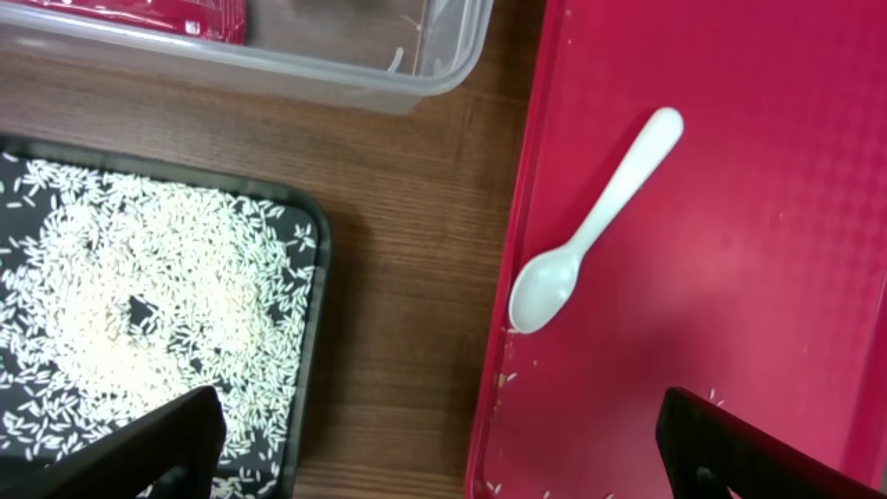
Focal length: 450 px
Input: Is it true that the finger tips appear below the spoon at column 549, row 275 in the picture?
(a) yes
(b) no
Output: (a)
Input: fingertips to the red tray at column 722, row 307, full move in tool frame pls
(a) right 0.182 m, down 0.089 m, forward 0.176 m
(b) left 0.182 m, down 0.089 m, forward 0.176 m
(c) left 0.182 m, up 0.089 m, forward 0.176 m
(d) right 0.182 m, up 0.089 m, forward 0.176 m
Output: (a)
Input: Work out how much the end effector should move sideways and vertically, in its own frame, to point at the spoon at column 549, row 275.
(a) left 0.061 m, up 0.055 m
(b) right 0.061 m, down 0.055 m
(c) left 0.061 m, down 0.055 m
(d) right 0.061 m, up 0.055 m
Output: (b)
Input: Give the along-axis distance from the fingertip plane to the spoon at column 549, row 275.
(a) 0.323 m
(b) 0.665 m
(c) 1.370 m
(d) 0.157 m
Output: (d)
